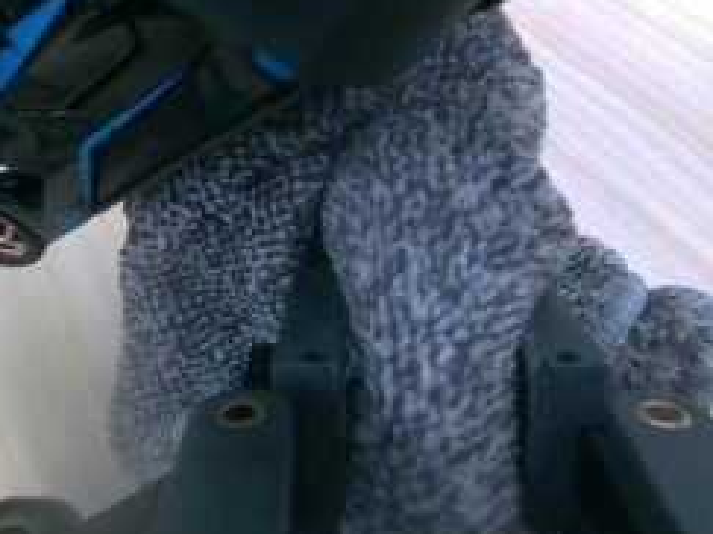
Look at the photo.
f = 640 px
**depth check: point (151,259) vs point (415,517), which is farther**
Point (151,259)

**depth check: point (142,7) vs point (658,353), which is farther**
Point (658,353)

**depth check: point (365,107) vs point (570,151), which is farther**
Point (570,151)

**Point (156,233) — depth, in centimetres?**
Around 10.1 centimetres

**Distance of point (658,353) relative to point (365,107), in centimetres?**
Around 7.2 centimetres

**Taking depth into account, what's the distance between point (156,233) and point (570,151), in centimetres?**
Around 13.6 centimetres

